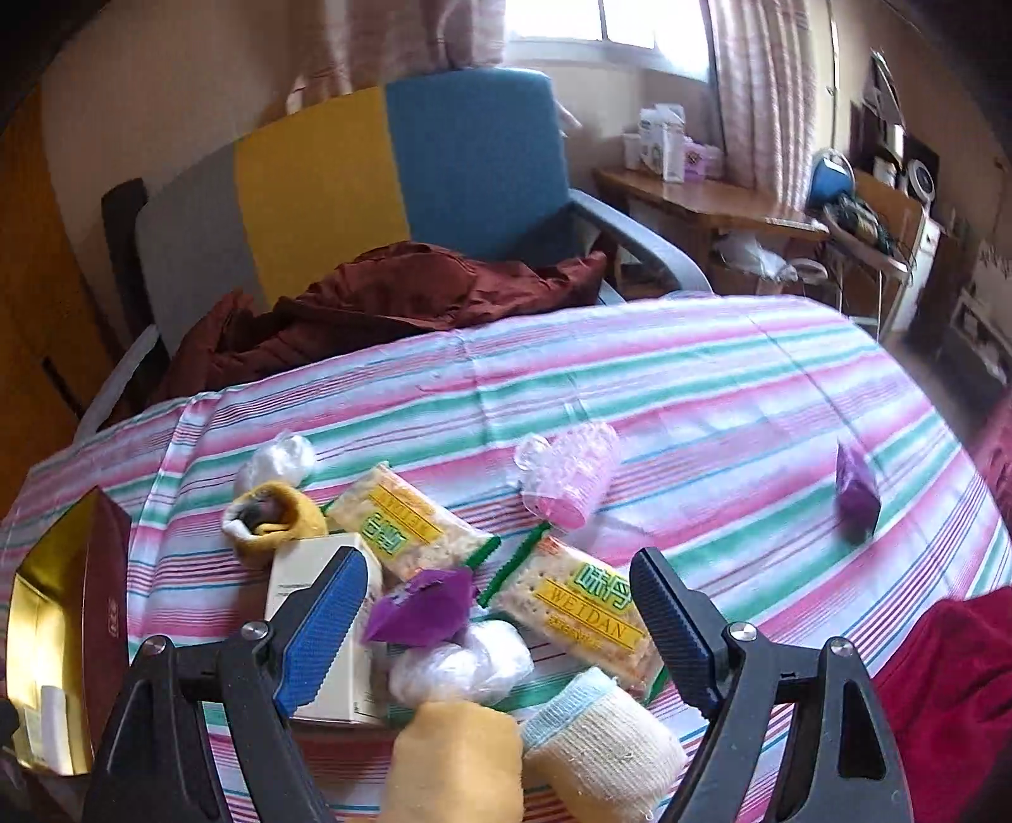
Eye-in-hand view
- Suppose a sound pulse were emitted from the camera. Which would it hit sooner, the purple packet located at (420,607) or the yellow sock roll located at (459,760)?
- the yellow sock roll
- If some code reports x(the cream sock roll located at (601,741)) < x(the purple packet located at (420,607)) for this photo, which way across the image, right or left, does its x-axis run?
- left
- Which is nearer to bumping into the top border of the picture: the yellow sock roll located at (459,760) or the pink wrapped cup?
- the pink wrapped cup
